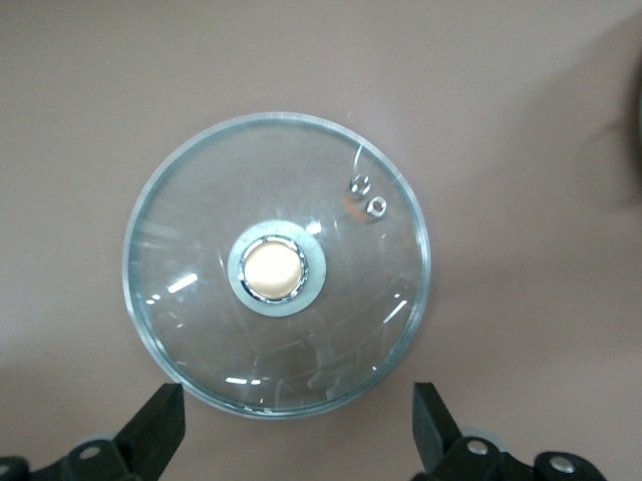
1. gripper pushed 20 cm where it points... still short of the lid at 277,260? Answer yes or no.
No.
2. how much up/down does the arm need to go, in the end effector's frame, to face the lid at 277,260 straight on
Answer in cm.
4.3 up
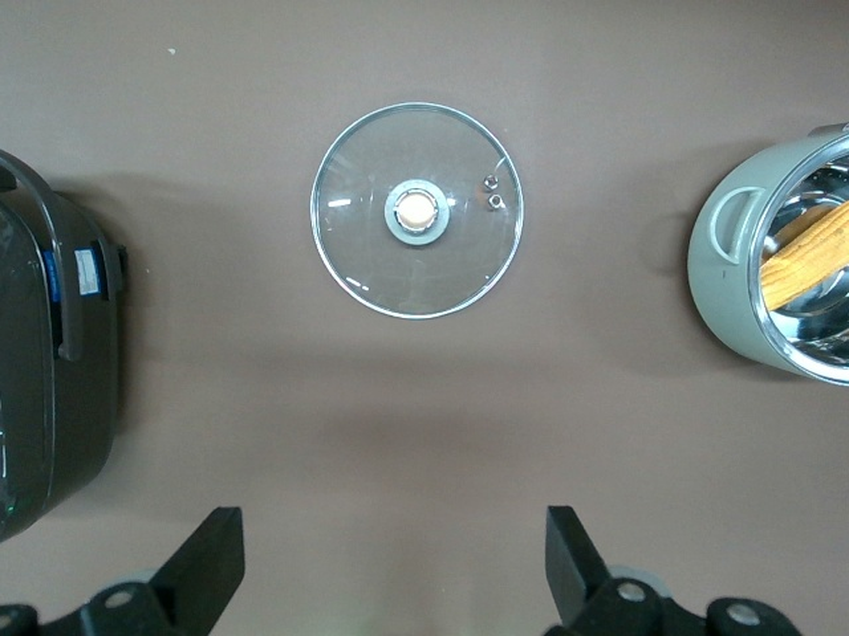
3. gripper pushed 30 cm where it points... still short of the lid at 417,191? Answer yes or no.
Yes.
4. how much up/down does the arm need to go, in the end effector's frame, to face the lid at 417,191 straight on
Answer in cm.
16.8 up
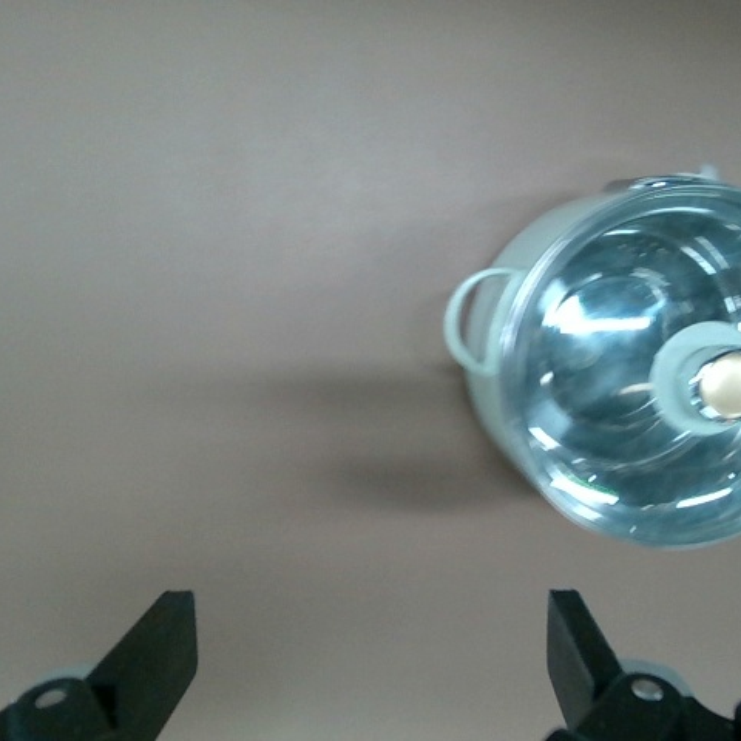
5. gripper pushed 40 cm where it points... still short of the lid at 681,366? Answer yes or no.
No.
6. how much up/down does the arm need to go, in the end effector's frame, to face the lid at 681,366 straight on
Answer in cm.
5.2 up
